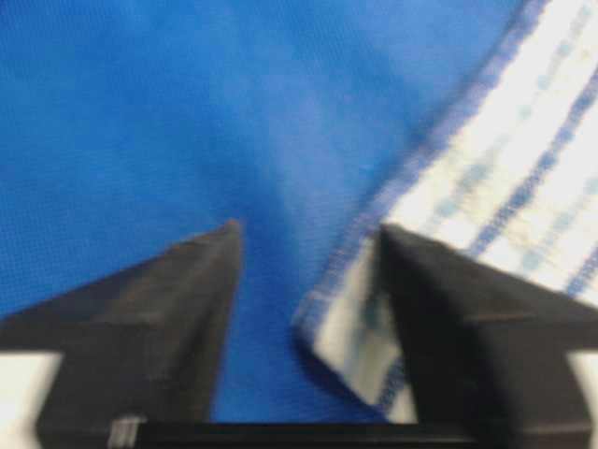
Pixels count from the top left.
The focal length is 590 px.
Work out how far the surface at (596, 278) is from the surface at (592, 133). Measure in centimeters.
around 4.1 centimeters
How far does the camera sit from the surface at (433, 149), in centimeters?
around 16.5 centimeters
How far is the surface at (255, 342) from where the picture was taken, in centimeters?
around 15.2 centimeters
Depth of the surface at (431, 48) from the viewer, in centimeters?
around 17.1 centimeters
